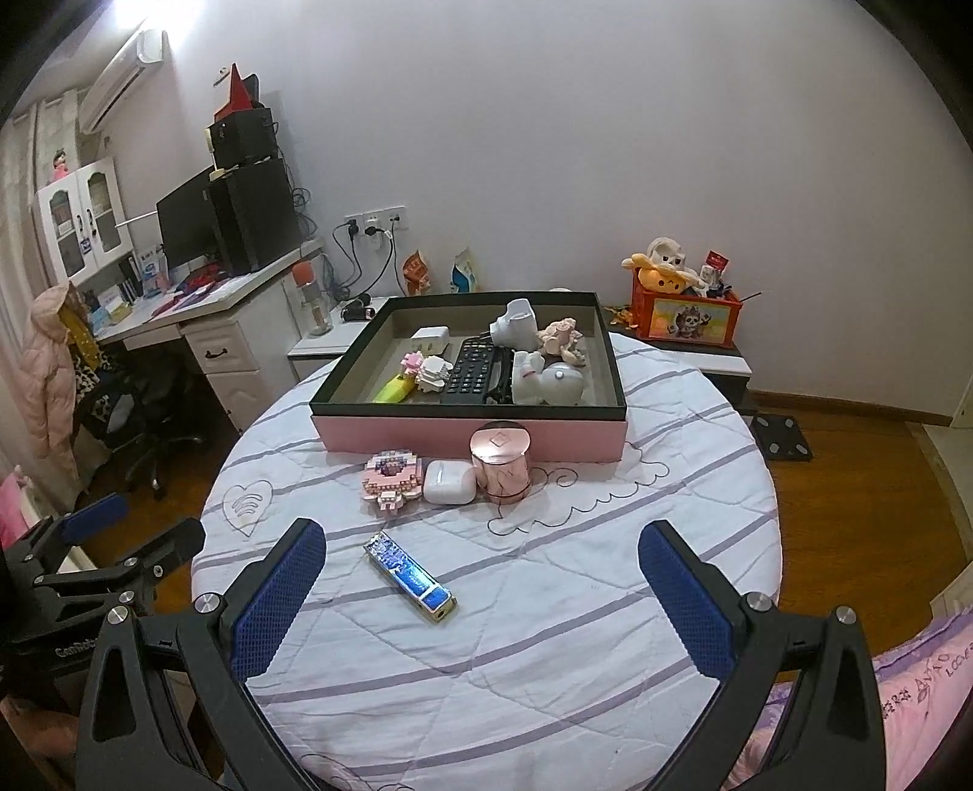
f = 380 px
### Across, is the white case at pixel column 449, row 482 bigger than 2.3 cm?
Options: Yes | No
Yes

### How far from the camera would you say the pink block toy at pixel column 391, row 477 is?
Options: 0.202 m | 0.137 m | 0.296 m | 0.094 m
0.296 m

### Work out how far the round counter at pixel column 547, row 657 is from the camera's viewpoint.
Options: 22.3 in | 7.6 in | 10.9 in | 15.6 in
7.6 in

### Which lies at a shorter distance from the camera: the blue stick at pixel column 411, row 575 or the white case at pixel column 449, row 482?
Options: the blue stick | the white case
the blue stick

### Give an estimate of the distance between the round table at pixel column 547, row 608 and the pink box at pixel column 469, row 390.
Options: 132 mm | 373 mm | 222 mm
222 mm

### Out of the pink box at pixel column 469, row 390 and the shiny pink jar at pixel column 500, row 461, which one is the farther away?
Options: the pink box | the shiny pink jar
the pink box

